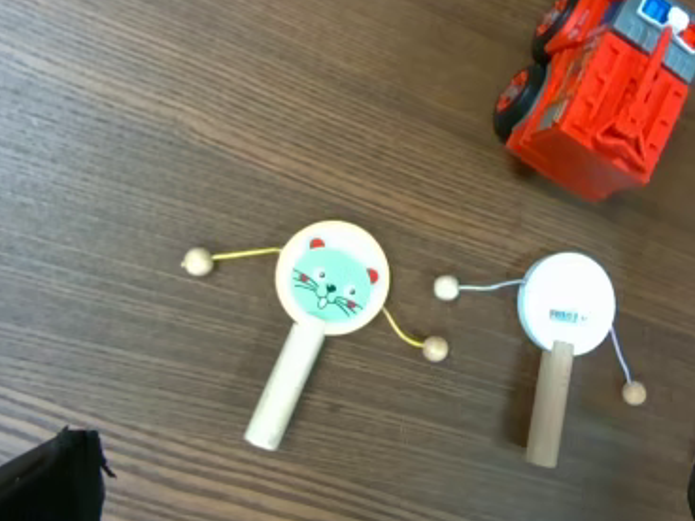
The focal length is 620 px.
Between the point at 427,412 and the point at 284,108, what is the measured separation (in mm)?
154

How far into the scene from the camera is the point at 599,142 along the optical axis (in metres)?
0.227

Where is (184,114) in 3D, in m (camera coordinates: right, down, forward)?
(-0.070, -0.063, 0.270)

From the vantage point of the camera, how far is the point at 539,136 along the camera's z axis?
0.242m

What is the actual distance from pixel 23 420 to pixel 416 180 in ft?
0.636

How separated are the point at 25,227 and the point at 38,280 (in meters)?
0.022

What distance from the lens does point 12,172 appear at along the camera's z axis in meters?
0.260

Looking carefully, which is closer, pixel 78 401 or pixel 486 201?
pixel 78 401

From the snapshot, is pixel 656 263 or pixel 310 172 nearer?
pixel 310 172

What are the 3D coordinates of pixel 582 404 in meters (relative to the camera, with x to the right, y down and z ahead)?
(0.118, 0.072, 0.299)

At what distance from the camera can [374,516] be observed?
28.3 centimetres

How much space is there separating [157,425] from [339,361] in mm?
81

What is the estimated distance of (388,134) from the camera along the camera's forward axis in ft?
0.929

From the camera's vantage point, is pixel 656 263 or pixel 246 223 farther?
pixel 656 263

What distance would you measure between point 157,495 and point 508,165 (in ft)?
0.710

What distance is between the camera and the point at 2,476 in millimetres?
80

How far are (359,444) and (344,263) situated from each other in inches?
3.28

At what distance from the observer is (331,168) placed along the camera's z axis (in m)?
0.279

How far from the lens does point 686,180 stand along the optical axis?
1.010ft

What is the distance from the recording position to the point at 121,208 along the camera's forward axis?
0.266 m

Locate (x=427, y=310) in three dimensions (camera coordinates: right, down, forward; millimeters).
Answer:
(38, 23, 286)
